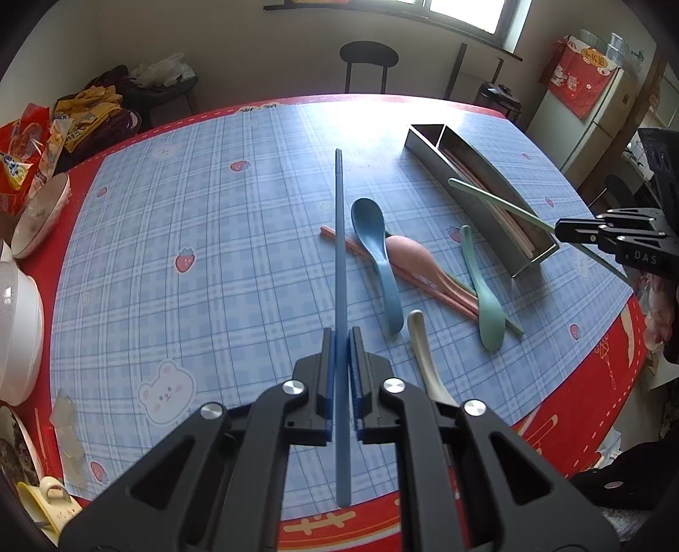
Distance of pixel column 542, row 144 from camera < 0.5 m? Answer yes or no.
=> No
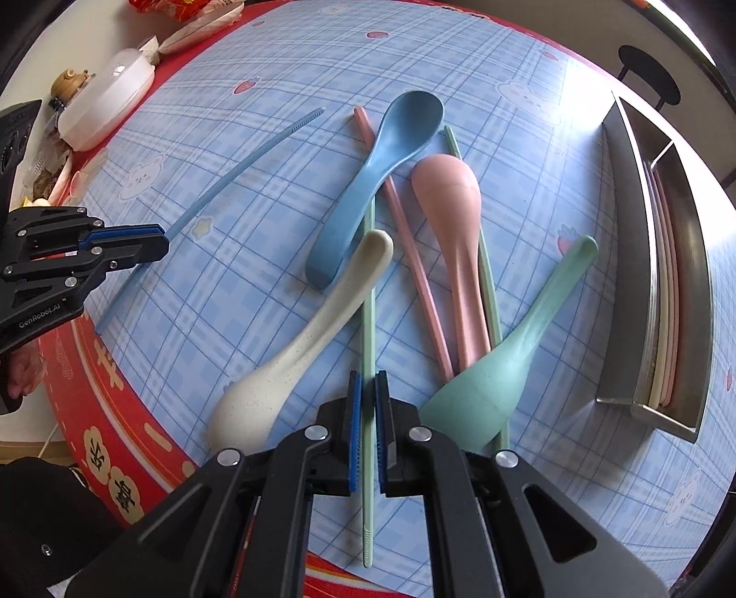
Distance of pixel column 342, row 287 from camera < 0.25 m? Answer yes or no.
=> Yes
